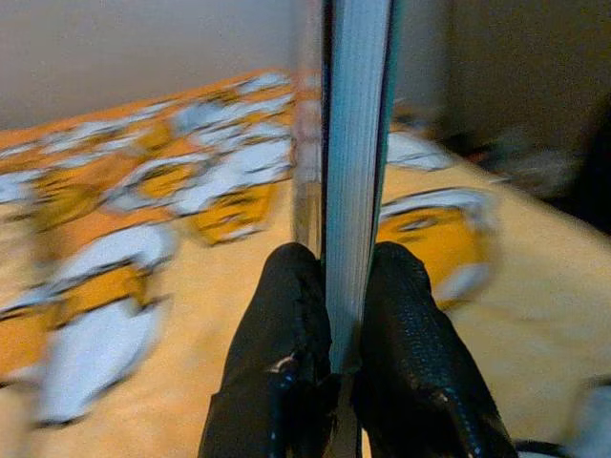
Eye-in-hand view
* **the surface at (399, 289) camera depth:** 71mm
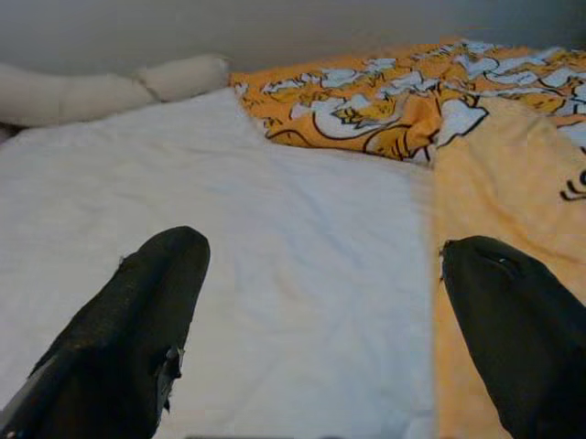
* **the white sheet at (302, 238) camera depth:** 493mm
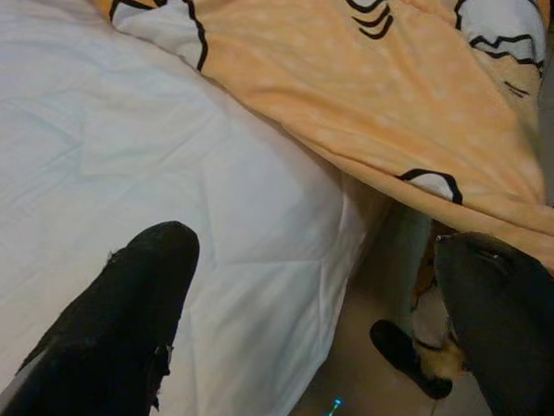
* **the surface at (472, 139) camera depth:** 294mm
